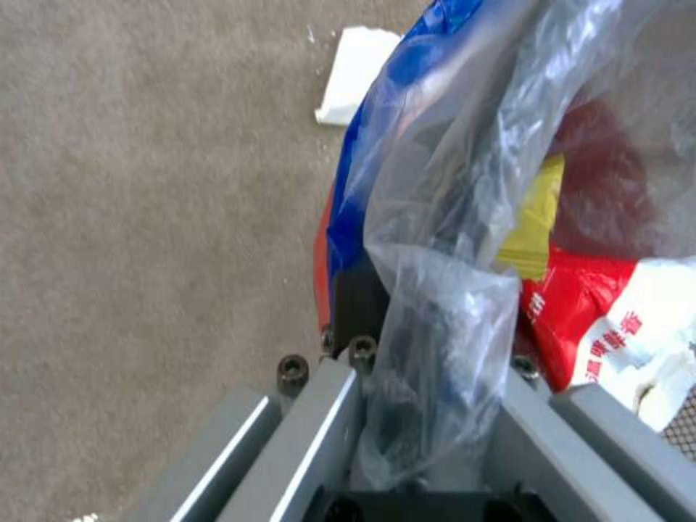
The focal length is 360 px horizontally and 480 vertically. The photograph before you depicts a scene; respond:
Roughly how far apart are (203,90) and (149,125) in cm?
7.3

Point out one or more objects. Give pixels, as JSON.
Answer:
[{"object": "clear liner bag", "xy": [435, 290]}, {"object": "yellow scrap", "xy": [532, 225]}]

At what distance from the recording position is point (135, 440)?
0.386 meters

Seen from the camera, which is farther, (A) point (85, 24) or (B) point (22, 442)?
(A) point (85, 24)

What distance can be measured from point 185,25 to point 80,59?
12.6 cm

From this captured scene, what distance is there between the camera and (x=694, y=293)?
0.188m

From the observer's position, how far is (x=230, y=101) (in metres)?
0.459

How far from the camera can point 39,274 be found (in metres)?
0.383

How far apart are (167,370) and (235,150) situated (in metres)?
0.214

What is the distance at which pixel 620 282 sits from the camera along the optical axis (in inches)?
7.76

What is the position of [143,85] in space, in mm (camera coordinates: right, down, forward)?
(-252, -163, 435)

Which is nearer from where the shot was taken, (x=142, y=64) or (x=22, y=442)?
(x=22, y=442)

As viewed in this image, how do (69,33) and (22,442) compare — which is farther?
(69,33)

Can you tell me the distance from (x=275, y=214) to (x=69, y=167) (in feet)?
0.778

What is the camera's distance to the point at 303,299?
1.469 ft

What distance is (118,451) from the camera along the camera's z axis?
1.249ft

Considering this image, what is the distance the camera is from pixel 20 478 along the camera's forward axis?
1.179 ft

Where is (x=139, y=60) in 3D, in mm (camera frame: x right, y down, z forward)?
(-259, -187, 438)
